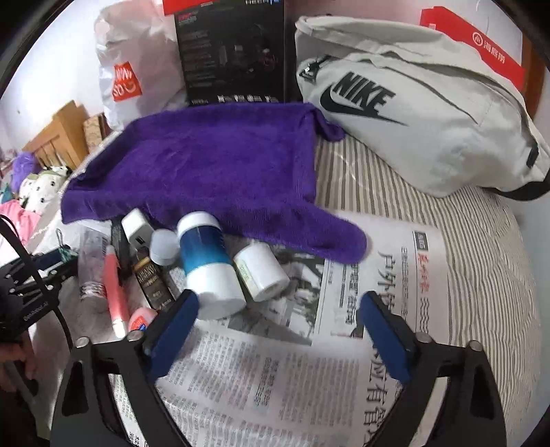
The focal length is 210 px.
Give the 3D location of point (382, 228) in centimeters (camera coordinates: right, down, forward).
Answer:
(9.4, -0.5, 17.7)

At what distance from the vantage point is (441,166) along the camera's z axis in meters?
0.174

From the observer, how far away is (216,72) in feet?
0.990

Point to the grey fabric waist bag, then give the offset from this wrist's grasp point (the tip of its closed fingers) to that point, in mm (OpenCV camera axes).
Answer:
[413, 113], offset (143, -166, 38)

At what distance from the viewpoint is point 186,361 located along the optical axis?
0.119 m

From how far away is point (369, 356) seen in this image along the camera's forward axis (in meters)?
0.119

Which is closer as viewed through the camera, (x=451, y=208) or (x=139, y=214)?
(x=139, y=214)

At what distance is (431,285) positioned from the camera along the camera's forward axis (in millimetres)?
141

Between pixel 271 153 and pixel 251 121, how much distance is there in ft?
0.279

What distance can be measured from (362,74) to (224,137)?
0.211 metres

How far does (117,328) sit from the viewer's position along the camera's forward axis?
116mm

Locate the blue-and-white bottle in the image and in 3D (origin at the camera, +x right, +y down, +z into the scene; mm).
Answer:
(206, 265), at (-47, 20, 129)

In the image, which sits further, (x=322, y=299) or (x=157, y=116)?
(x=157, y=116)

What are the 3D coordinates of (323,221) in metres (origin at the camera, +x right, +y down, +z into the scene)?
(0.030, -0.009, 0.144)

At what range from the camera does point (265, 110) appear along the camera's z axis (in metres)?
0.270

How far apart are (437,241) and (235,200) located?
18.5 centimetres

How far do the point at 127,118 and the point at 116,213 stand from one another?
0.315 metres

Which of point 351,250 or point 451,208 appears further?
point 451,208

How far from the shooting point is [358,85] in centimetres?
20.9
